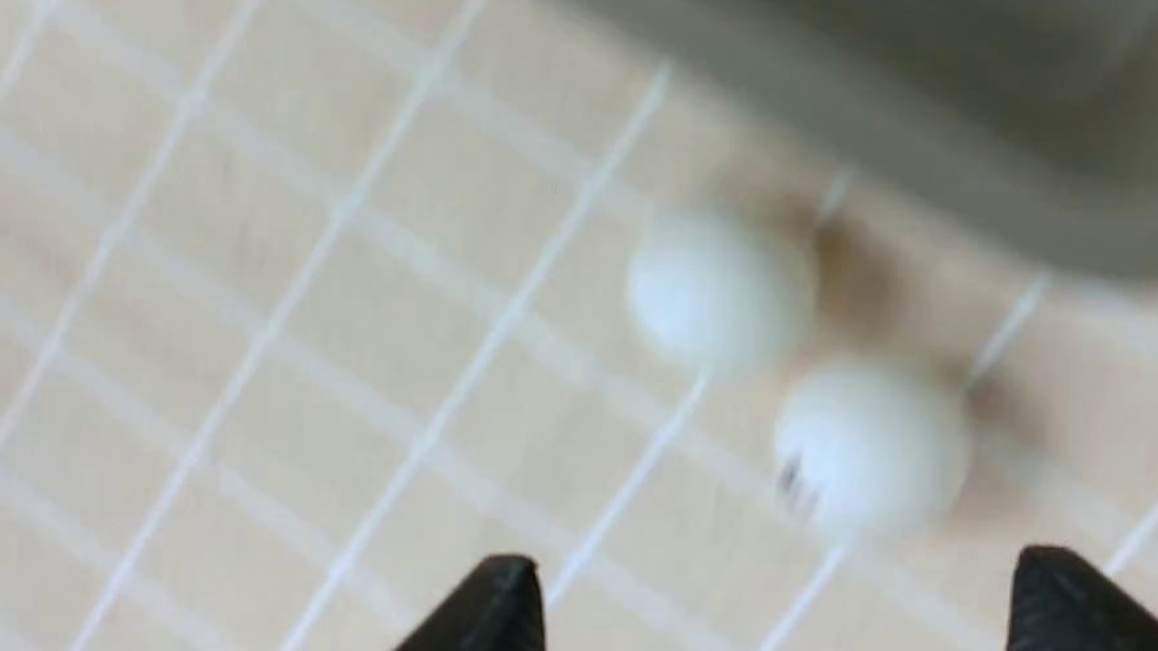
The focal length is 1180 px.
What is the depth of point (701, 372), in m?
0.27
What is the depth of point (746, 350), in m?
0.24
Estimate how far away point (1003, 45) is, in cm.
24.7
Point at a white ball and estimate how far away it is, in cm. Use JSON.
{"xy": [871, 424], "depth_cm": 22.6}
